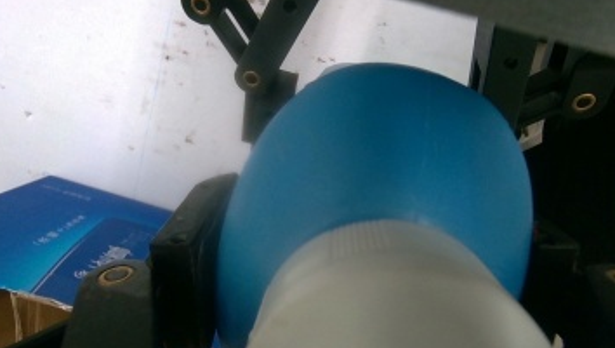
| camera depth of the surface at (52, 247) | 10.5 in |
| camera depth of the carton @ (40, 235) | 10.9 in |
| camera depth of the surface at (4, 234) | 10.4 in |
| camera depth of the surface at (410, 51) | 13.0 in |
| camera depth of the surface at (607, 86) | 3.5 in |
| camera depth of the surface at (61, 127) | 14.1 in |
